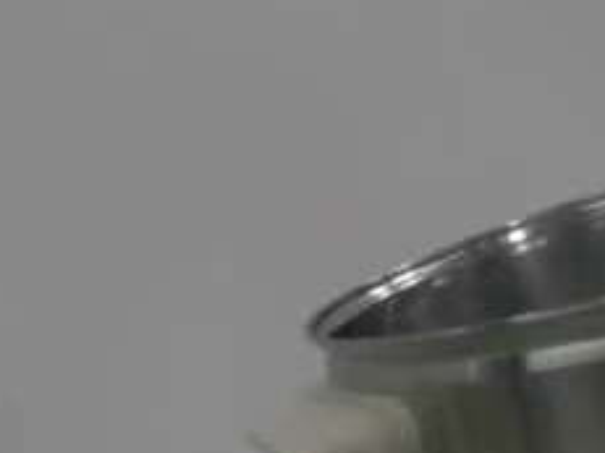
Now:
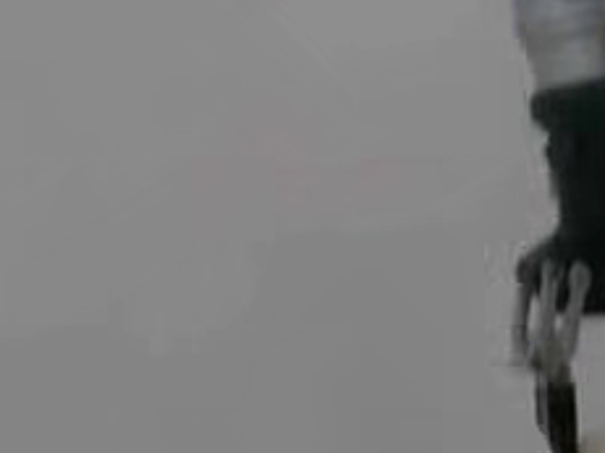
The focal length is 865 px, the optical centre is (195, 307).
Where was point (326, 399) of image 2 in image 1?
[281, 178]
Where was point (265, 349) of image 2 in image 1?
[219, 128]
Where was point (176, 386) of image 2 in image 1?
[128, 168]
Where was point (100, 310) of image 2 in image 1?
[45, 90]
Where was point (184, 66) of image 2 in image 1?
out of view
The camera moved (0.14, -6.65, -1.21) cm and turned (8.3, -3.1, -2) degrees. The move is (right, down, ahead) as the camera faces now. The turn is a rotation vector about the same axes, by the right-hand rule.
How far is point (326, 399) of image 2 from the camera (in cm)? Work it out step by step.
Match in image 1: (281, 178)
Lens distortion: small
Without the rotation = (281, 178) rotated by (-8.3, 3.1, 2) degrees = (330, 308)
Parallax in y = 308 - 399 = -91 px
Pixels from centre = 308 - 307 = 1 px
Depth = (focal length * move down - pixels from centre * move ahead) / parallax = (865 * (-6.65) - 1 * (-1.21)) / (-91) = (-5752.25 - (-1.21)) / (-91) = -5751.04 / (-91) = 63.2 cm
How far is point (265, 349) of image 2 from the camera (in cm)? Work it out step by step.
Match in image 1: (219, 128)
Lens distortion: small
Without the rotation = (219, 128) rotated by (-8.3, 3.1, 2) degrees = (269, 257)
Parallax in y = 257 - 349 = -92 px
Pixels from centre = 257 - 307 = -50 px
Depth = (focal length * move down - pixels from centre * move ahead) / parallax = (865 * (-6.65) - (-50) * (-1.21)) / (-92) = (-5752.25 - 60.5) / (-92) = -5812.75 / (-92) = 63.2 cm
